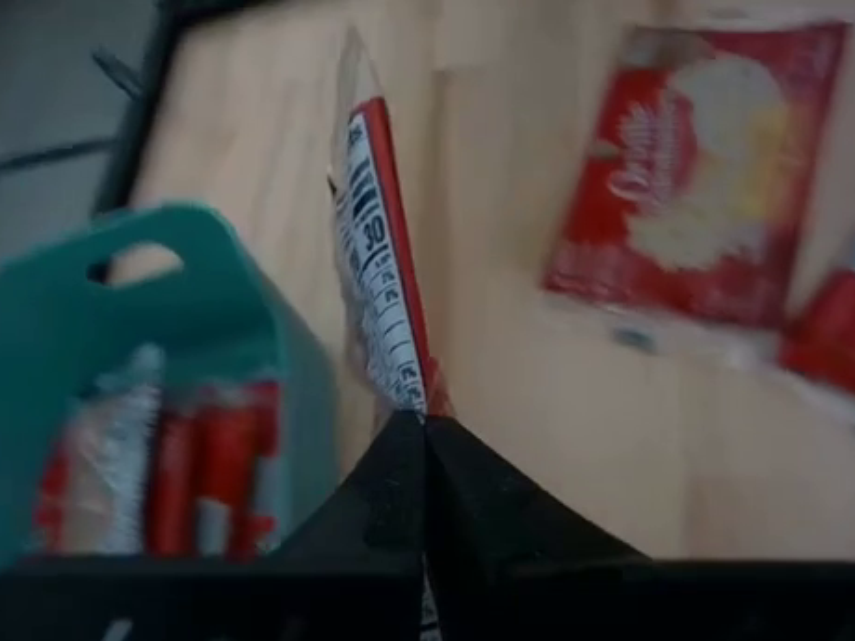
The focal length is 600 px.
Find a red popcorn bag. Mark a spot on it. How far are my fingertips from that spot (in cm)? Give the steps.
Where the fingertips would meet: at (430, 445), depth ≈ 11.0 cm
Red popcorn bag: at (677, 240), depth ≈ 28.6 cm
Forward = object depth - fingertip depth = 28.6 - 11.0 = 17.6 cm
Right of the fingertips ≈ 13.4 cm
Down from the fingertips ≈ -6.7 cm
Distance = √(forward² + right² + down²) = √(17.6² + 13.4² + (-6.7)²) = 23.1 cm
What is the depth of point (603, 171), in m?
0.31
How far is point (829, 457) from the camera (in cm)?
23.3
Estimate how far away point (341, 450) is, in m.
0.32
